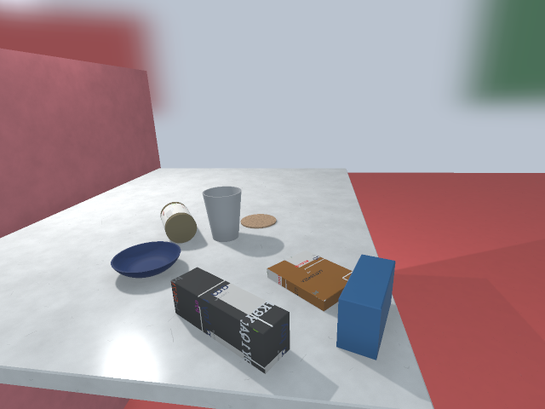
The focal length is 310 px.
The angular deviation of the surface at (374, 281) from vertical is 90°.
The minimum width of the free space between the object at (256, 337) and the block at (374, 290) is 59 millimetres.
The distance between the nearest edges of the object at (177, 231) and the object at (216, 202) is 28 millimetres.
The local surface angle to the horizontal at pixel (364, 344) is 90°.
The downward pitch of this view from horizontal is 19°.
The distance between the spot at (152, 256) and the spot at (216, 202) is 171 millimetres.
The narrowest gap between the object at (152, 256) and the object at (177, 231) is 37 millimetres.
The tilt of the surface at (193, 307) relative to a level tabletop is 90°.
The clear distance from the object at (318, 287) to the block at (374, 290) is 12 millimetres.
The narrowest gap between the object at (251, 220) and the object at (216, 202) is 37 millimetres.
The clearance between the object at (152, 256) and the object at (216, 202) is 95 millimetres.
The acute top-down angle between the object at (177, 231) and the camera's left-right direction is 65°.
